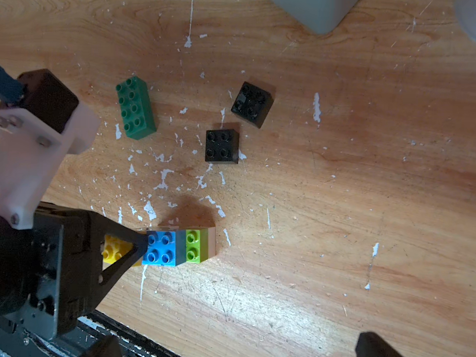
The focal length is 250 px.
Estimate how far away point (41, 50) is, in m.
0.39
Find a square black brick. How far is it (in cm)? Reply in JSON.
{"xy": [221, 139], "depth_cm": 26.7}
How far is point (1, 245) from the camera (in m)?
0.15
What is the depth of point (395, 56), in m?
0.23
